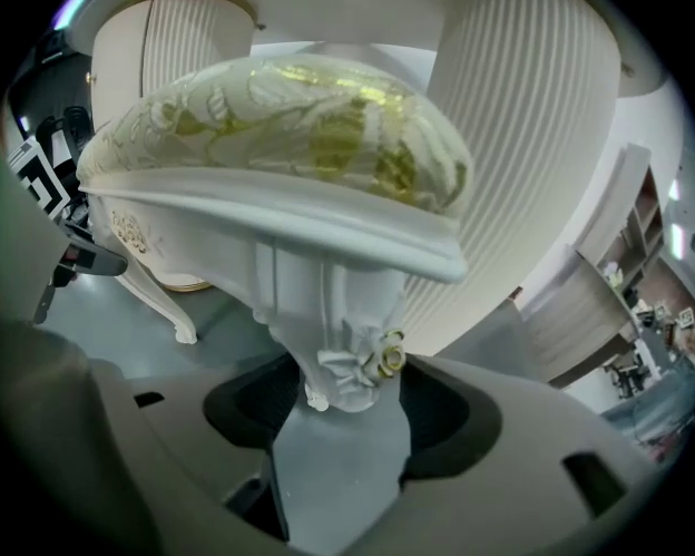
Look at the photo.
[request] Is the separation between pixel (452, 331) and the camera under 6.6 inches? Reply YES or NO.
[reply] NO
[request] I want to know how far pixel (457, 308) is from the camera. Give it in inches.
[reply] Somewhere near 10.0 inches.
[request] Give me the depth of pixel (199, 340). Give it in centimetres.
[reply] Roughly 30.6 centimetres from the viewpoint.
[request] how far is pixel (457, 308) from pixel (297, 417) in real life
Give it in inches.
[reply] The distance is about 13.8 inches.
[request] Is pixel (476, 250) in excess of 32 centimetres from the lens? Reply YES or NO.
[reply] NO
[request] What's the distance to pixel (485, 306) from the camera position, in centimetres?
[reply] I'd say 25.0 centimetres.
